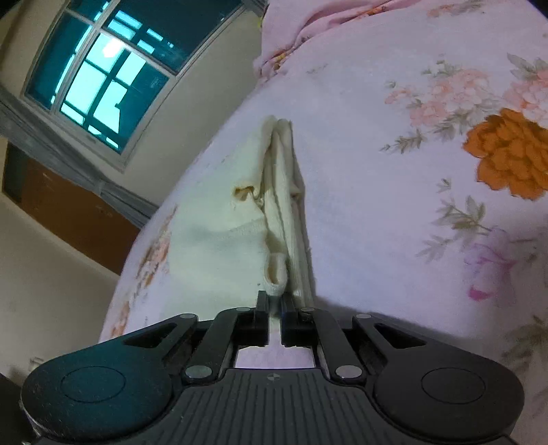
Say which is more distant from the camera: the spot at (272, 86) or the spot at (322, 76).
spot at (272, 86)
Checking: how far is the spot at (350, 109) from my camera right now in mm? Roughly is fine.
213
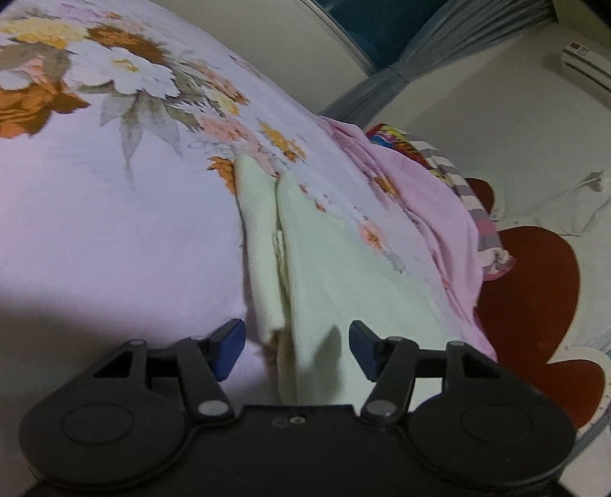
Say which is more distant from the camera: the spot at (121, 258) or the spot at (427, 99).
spot at (427, 99)
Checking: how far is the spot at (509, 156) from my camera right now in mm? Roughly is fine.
1158
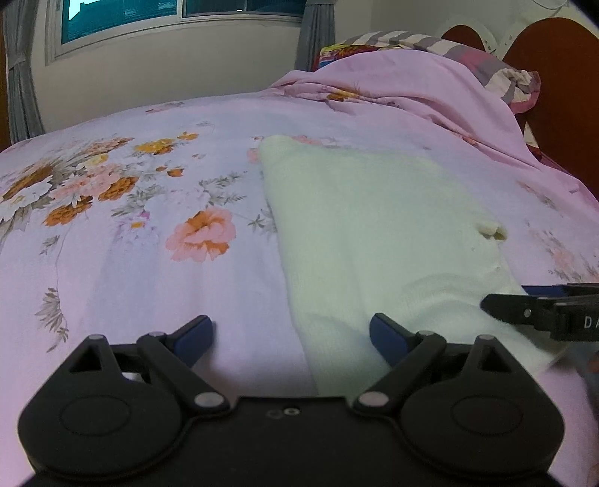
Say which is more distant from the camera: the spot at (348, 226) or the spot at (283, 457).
spot at (348, 226)
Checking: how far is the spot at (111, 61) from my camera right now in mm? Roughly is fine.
1043
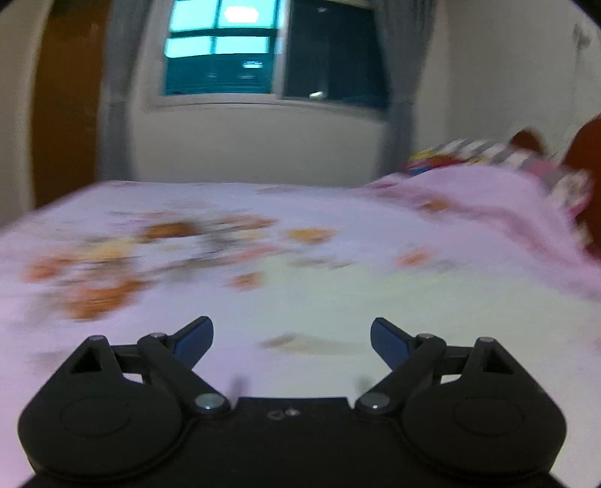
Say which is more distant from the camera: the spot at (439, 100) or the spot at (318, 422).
spot at (439, 100)
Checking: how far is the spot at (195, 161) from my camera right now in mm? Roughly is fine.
1643
